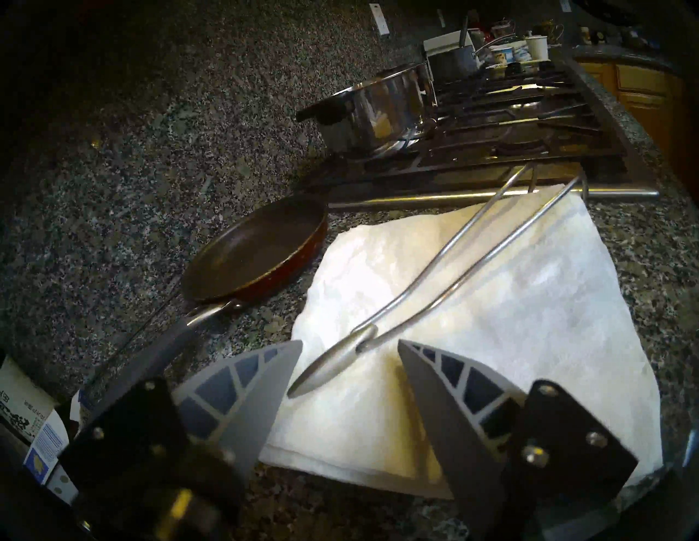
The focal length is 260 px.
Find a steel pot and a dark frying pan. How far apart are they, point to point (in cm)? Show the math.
Steel pot: at (378, 102), depth ~ 33.4 cm
Dark frying pan: at (257, 249), depth ~ 36.5 cm
Difference in the image plane ~ 25.5 cm
Depth difference = 36.5 - 33.4 = 3.1 cm
Distance = sqrt(difference in the image plane**2 + depth difference**2) = sqrt(25.5**2 + 3.1**2) = 25.7 cm
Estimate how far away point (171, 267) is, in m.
0.38
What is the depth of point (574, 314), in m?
0.10
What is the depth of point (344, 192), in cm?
40.4
